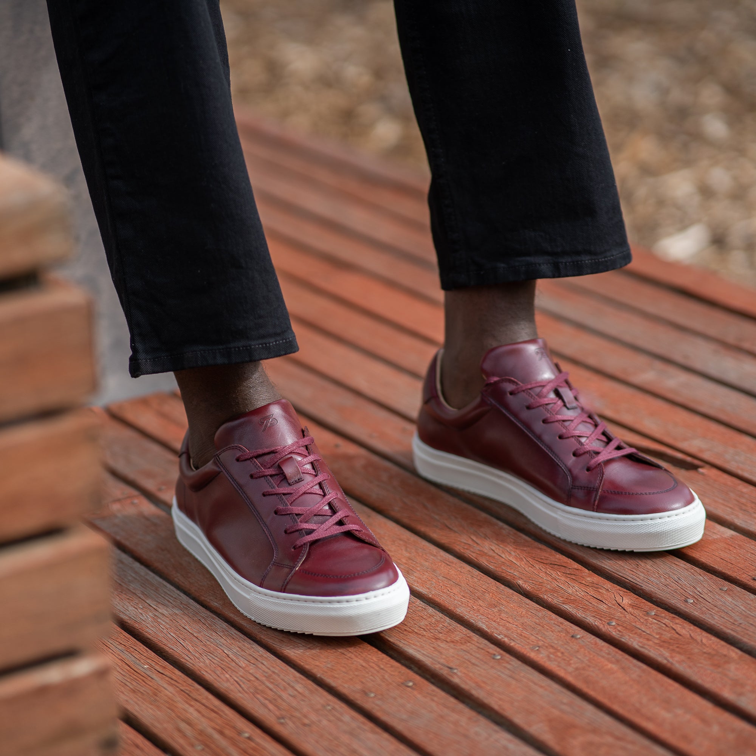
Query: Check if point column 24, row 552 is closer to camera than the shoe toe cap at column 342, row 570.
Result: Yes.
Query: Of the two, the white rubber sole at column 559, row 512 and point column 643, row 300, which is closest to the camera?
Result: The white rubber sole at column 559, row 512.
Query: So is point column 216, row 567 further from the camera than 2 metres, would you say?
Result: No.
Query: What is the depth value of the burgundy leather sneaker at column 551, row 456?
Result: 130.7 centimetres.
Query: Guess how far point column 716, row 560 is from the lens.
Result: 127.4 centimetres.
